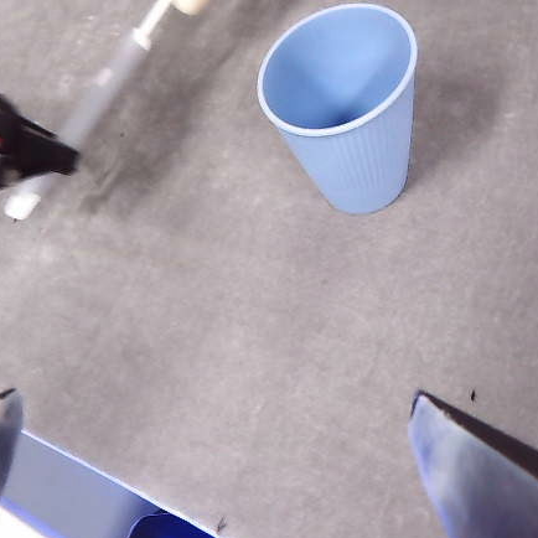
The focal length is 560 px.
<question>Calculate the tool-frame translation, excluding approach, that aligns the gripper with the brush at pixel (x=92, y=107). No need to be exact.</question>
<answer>Getting the TCP in line with the brush at pixel (x=92, y=107) takes 0.11 metres left and 0.05 metres up.</answer>
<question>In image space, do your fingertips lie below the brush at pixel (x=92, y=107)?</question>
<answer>Yes.</answer>
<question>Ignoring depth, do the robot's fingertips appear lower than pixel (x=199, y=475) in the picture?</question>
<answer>No.</answer>
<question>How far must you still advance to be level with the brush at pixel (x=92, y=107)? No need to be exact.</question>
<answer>In the pointing direction, the distance still to close between the jaws and the brush at pixel (x=92, y=107) is 0.42 metres.</answer>
